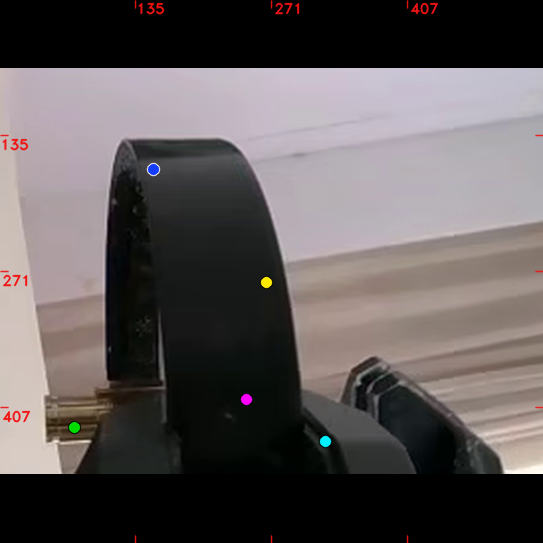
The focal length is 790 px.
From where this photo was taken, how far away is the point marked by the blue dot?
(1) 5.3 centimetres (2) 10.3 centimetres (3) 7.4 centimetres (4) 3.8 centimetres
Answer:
2
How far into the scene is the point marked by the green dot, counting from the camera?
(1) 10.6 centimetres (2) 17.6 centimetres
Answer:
1
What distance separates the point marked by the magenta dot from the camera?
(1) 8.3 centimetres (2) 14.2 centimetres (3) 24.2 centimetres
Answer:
1
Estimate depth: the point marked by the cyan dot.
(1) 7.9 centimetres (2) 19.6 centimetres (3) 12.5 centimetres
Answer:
1
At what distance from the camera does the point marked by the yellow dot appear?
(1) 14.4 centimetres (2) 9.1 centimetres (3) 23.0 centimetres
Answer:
2
